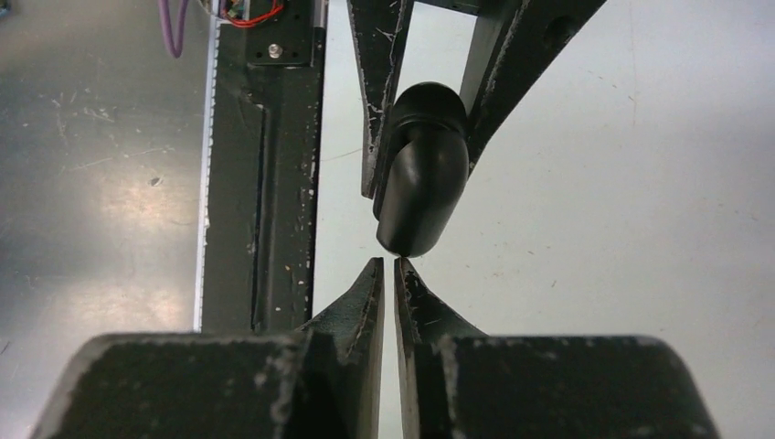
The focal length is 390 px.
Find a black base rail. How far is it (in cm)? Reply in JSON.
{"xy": [261, 175], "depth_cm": 42.1}
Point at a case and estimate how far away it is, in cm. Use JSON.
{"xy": [422, 175], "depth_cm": 11.2}
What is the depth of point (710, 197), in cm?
36.5
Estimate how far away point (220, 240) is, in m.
0.426
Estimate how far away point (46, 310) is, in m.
0.456
